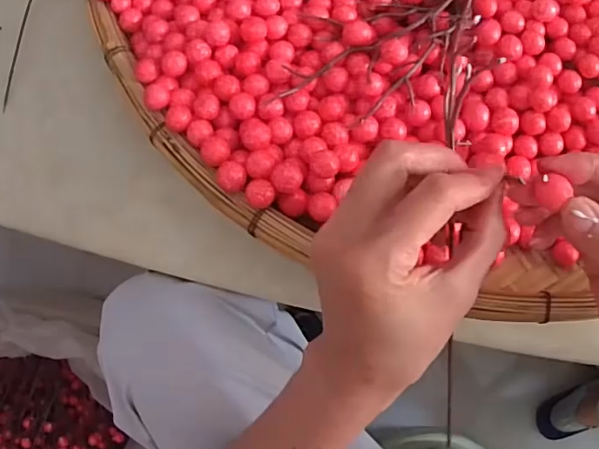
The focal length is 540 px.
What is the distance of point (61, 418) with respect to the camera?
70.1cm

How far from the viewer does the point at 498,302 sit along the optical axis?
0.900 feet

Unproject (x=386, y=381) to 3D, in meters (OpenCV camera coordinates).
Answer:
(0.037, 0.069, 0.227)

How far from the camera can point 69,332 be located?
62.6 cm

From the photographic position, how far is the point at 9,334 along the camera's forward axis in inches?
23.55

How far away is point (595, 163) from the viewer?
198 millimetres

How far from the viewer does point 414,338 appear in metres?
0.22

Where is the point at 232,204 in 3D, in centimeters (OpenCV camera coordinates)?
(-3.8, -1.1, 30.1)

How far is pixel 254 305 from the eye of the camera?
0.39m

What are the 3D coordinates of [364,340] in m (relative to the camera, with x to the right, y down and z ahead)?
(0.026, 0.047, 0.212)

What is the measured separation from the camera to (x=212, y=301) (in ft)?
1.24

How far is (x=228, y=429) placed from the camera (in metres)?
0.36
